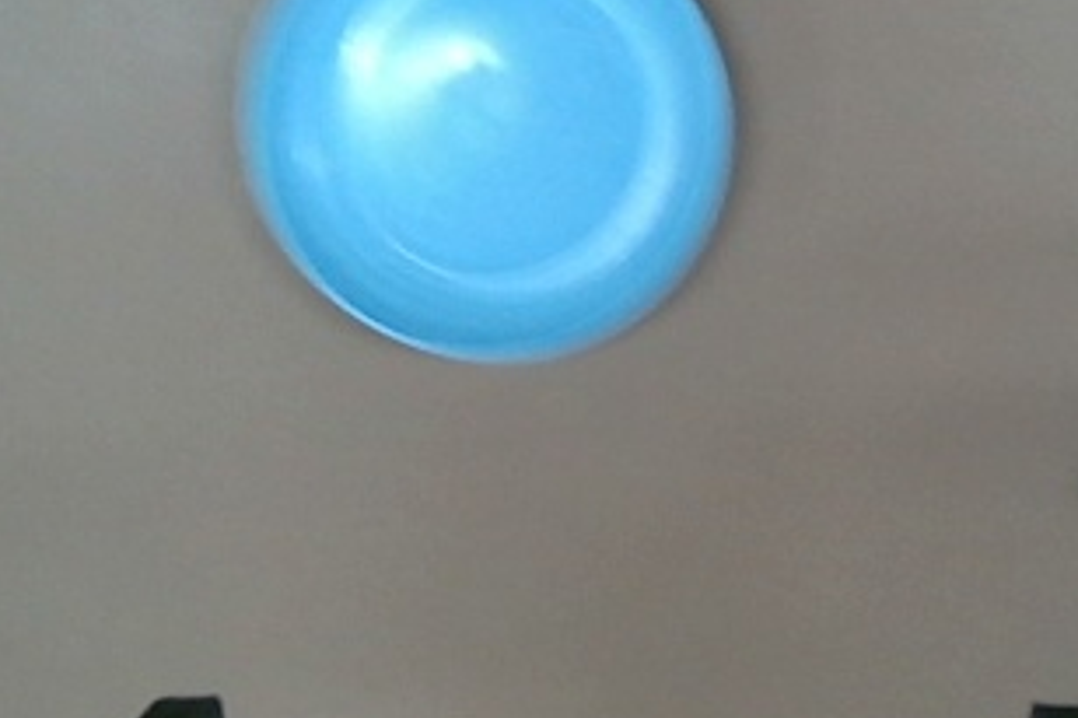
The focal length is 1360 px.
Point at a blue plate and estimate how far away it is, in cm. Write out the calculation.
Location: (484, 92)
Opposite edges: (243, 119), (729, 119)
Size in pixels = 729 - 243 = 486 px
Real size ≈ 20.4 cm
Distance = focal length × real size / size in pixels = 1360 × 20.4 / 486 = 57.1 cm
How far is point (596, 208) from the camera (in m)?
0.594
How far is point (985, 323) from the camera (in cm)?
61.5
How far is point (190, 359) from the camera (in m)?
0.603
